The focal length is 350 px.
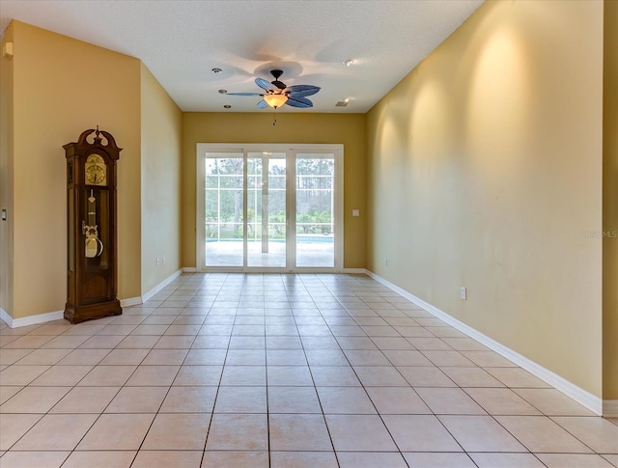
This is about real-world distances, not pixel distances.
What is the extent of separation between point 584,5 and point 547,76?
1.39ft

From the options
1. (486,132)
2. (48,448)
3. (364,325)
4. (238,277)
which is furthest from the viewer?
(238,277)

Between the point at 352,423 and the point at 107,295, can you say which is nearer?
the point at 352,423

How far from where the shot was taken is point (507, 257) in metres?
2.87

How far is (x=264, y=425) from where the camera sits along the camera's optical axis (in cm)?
192

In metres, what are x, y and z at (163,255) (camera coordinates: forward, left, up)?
(5.63, 2.36, -0.34)

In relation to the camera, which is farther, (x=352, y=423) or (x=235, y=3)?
(x=235, y=3)

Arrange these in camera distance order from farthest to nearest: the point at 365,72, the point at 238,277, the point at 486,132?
the point at 238,277, the point at 365,72, the point at 486,132

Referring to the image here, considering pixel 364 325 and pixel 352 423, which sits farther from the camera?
pixel 364 325

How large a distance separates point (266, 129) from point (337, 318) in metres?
4.45

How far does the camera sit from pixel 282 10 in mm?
3383

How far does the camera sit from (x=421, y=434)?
6.09 ft

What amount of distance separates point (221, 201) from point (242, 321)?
3.77 meters

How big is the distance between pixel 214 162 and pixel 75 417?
564cm

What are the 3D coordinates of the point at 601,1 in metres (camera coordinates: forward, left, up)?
(2.03, -1.71, 1.36)

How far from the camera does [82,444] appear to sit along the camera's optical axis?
1.75 m

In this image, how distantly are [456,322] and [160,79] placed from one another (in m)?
5.17

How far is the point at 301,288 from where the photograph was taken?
564cm

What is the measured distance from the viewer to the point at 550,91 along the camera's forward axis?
7.86ft

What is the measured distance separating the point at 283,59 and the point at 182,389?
13.0ft

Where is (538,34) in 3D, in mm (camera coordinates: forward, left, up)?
(2496, -1647, 1436)

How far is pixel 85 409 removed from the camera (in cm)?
205

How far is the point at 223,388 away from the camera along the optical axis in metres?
2.32
